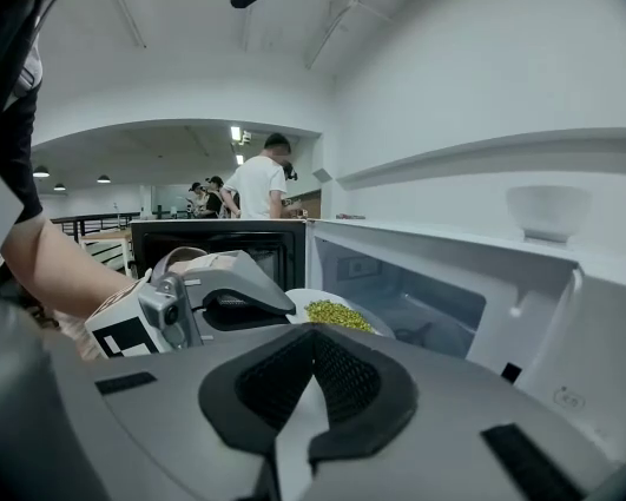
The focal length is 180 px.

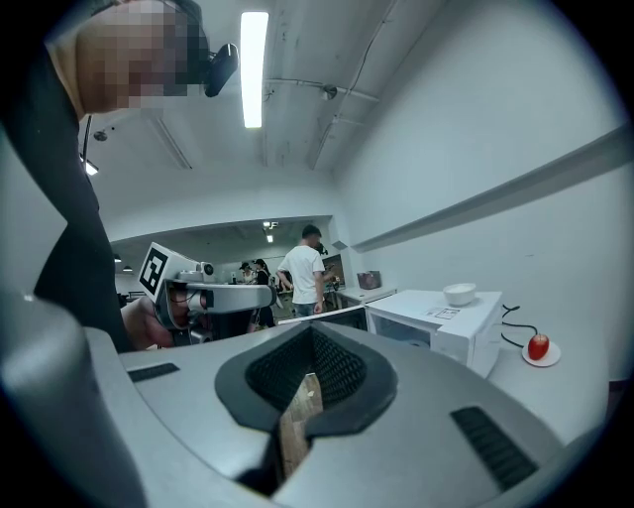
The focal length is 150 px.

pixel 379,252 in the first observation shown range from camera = 17 centimetres
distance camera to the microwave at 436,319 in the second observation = 30 centimetres
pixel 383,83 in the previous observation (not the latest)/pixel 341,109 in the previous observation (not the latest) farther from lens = Pixel 341,109 in the previous observation (not the latest)
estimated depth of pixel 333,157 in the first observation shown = 224 centimetres
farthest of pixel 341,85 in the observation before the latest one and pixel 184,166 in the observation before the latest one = Pixel 184,166 in the observation before the latest one
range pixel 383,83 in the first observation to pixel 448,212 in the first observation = 139 centimetres
